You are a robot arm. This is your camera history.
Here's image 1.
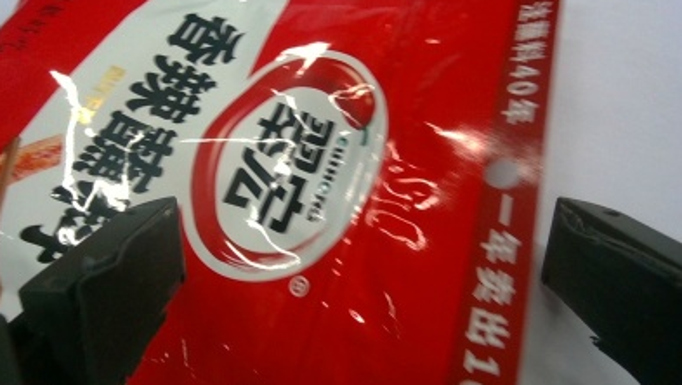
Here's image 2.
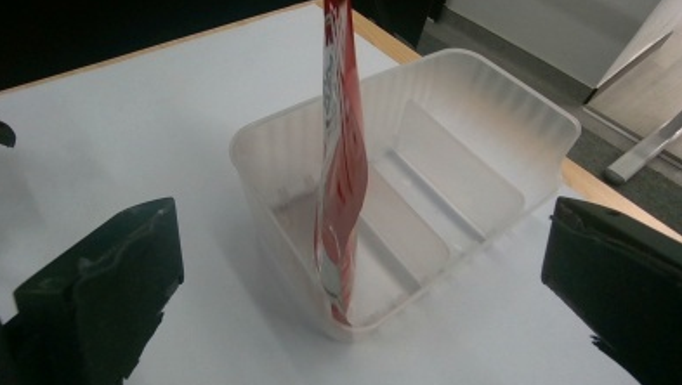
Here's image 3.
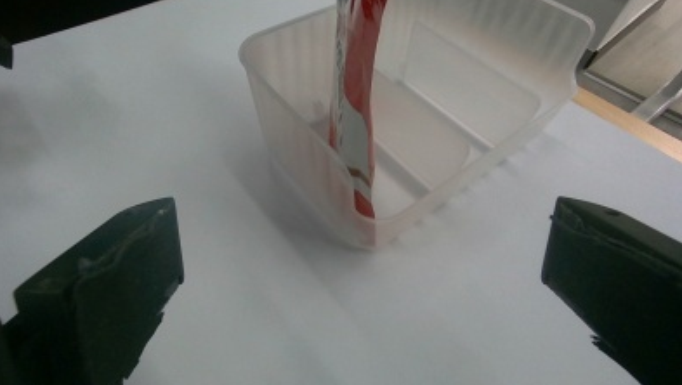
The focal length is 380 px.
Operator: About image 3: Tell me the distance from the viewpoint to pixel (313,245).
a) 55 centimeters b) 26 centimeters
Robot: b) 26 centimeters
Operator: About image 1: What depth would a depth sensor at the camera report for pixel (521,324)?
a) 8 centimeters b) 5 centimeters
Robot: a) 8 centimeters
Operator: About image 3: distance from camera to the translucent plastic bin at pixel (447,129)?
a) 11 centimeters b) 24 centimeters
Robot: b) 24 centimeters
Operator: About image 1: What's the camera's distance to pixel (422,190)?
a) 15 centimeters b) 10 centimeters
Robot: b) 10 centimeters
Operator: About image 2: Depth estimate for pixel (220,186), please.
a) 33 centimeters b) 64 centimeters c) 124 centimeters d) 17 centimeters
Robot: a) 33 centimeters
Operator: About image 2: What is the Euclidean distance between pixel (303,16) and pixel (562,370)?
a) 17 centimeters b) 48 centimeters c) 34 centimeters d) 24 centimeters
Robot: b) 48 centimeters
